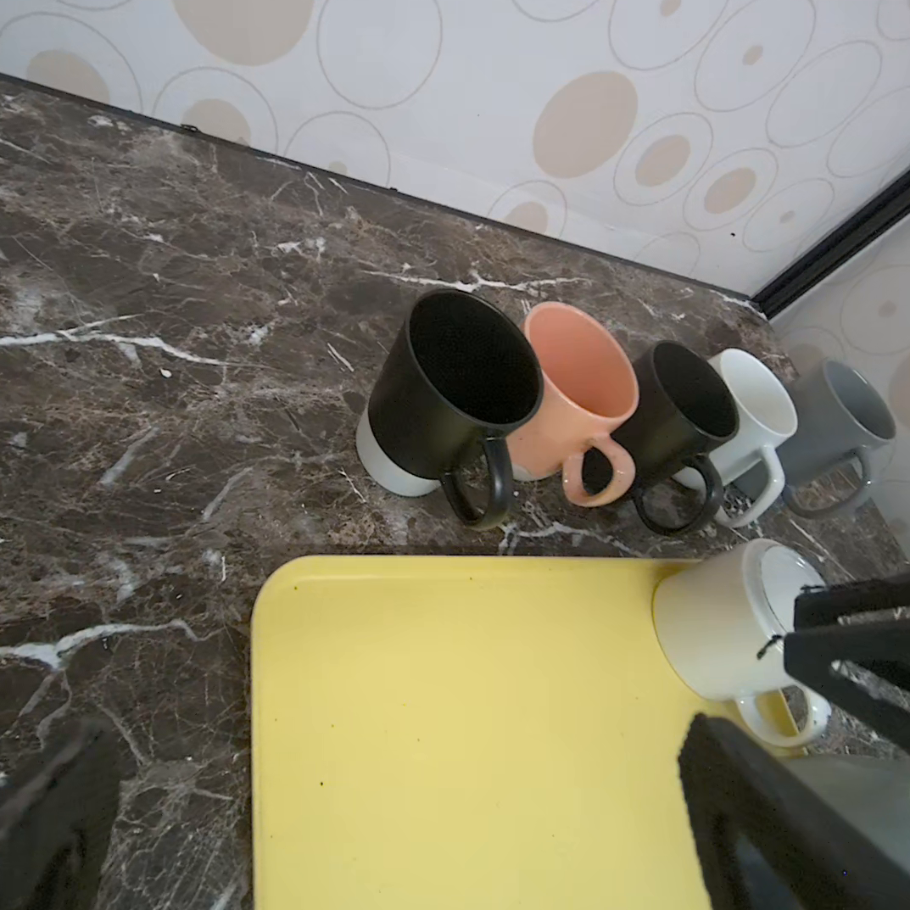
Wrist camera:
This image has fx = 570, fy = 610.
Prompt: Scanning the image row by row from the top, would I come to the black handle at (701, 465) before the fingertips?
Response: Yes.

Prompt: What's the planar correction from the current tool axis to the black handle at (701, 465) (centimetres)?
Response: Go 21.3 cm to the right and 11.1 cm down.

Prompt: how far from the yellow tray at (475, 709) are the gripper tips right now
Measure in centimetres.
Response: 24.9 cm, roughly.

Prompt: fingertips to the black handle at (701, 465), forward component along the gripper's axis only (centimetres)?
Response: 28.2 cm ahead.

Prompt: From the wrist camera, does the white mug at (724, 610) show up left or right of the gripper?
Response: Right for the white mug at (724, 610).

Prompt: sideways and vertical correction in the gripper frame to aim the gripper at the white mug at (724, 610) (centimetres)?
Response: Aligning the claw with the white mug at (724, 610) in the tool frame takes 20.7 cm to the right and 16.9 cm down.

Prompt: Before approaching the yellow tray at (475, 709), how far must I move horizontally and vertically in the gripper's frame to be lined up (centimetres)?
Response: In the end effector's frame, pointing the fingers straight at the yellow tray at (475, 709) calls for a shift of 4.3 cm to the right and 18.6 cm down.

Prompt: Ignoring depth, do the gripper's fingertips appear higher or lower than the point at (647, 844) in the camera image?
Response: In the camera image, the gripper's fingertips appear higher than the point at (647, 844).

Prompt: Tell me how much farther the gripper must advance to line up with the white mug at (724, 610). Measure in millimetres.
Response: Still 211 mm.

